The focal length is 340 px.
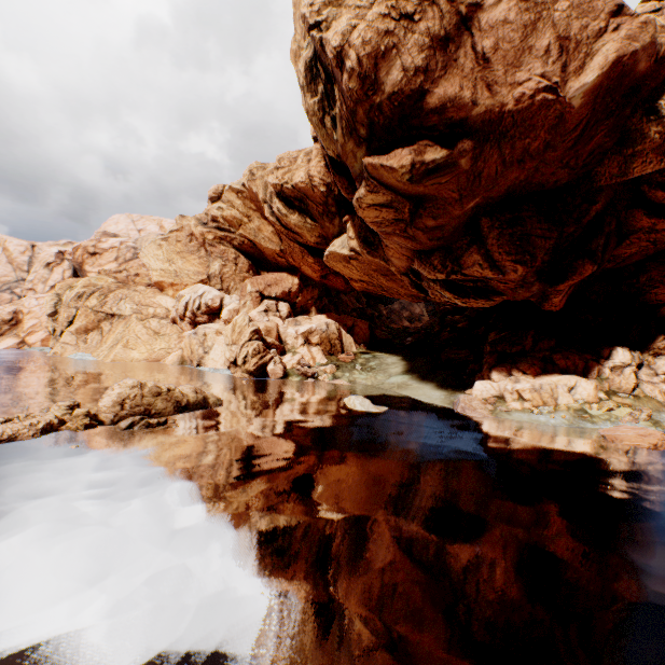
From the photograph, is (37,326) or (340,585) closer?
(340,585)

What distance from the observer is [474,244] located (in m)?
30.6

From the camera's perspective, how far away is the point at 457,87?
21144 mm

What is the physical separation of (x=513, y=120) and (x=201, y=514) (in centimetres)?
2659

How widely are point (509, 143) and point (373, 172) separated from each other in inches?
347

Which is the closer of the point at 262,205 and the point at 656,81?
the point at 656,81

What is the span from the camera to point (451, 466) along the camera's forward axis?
729 inches

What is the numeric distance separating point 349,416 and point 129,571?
1961 centimetres

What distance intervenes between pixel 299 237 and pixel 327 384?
2178 centimetres

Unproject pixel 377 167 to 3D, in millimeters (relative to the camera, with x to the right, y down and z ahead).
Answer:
(3150, -11582, 24248)

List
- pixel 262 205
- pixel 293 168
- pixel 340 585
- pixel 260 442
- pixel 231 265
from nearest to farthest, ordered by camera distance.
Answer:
pixel 340 585, pixel 260 442, pixel 293 168, pixel 262 205, pixel 231 265

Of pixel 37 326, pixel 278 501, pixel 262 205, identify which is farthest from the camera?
pixel 37 326

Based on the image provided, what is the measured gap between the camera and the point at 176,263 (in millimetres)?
68326

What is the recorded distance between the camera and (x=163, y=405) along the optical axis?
2491 centimetres

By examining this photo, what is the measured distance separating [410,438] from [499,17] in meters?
25.6

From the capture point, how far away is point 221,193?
61600 millimetres

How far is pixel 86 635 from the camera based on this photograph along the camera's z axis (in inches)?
298

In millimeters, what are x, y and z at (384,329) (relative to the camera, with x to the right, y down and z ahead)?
(10614, -654, 71474)

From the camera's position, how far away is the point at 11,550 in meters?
10.1

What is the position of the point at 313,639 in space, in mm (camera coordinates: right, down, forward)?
(-448, 6932, 7787)

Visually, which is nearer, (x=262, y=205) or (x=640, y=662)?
(x=640, y=662)

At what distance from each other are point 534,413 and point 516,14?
2836cm

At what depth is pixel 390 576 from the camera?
995 cm
